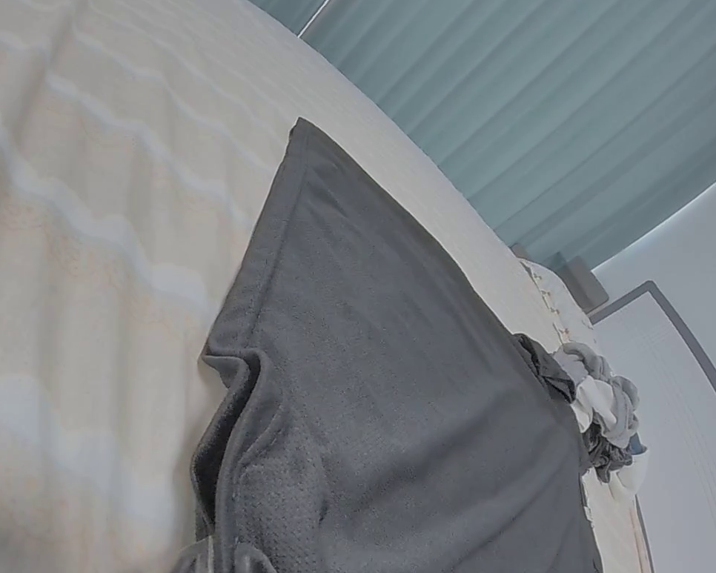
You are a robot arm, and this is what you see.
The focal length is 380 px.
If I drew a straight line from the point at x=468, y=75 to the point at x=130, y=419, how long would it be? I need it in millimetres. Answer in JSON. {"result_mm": 1792}
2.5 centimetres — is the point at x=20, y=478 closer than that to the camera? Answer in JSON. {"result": false}
